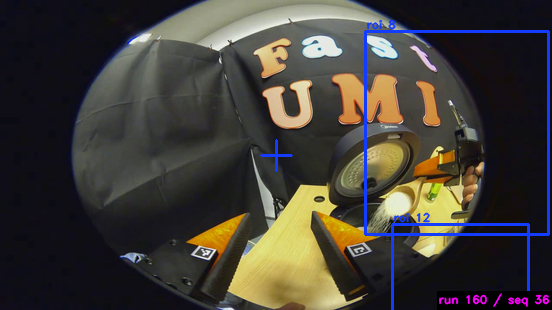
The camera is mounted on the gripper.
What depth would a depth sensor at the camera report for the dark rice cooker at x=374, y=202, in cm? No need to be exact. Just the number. 31
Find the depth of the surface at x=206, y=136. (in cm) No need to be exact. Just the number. 71
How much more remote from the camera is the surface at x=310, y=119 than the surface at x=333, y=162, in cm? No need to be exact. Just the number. 49
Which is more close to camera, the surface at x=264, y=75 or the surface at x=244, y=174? surface at x=264, y=75
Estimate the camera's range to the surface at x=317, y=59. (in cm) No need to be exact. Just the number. 57
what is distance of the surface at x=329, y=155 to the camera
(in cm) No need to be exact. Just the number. 77
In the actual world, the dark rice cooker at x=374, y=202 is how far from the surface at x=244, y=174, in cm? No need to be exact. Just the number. 86
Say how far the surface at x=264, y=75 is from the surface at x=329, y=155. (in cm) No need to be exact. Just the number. 73
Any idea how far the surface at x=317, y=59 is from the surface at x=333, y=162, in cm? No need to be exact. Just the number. 73
